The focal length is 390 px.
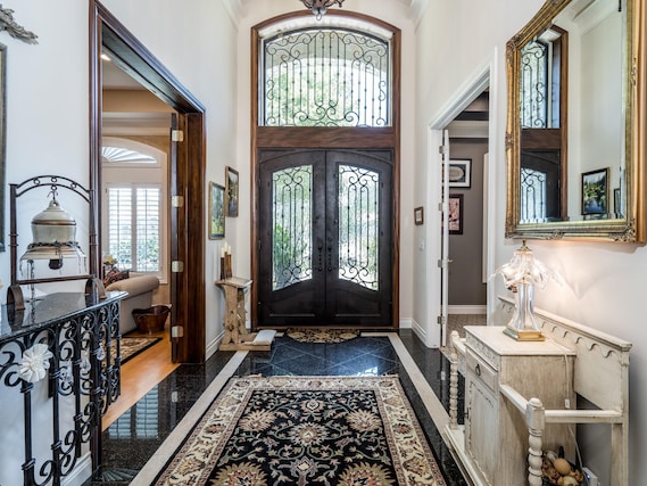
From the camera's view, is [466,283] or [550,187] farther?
[466,283]

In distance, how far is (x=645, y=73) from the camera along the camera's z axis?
1339 millimetres

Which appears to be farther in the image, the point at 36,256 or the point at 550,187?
the point at 550,187

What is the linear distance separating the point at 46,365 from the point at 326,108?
4608 millimetres

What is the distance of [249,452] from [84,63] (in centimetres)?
232

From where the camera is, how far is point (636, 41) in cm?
136

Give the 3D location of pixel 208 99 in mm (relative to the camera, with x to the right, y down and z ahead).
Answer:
(-1177, -1475, 4051)

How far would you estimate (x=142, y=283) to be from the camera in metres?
5.14

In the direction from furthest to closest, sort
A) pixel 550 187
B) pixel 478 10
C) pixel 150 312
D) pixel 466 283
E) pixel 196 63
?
pixel 466 283
pixel 150 312
pixel 196 63
pixel 478 10
pixel 550 187

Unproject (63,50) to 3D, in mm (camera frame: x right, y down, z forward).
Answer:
(-1251, -926, 1925)

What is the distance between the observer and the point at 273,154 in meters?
5.24

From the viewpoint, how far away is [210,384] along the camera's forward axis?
131 inches

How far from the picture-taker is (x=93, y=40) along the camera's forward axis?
2.13 m

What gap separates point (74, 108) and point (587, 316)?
266cm

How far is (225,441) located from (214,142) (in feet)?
9.69

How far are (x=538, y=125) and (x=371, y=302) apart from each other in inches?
139

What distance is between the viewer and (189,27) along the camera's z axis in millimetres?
3512

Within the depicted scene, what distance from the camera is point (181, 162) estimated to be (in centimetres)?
385

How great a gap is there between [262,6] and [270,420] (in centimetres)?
502

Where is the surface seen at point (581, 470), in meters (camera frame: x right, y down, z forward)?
(1.13, 0.99, 1.65)

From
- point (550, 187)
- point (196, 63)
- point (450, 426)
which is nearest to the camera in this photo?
point (550, 187)

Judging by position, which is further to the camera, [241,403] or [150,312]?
[150,312]

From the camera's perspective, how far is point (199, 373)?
3.58 meters
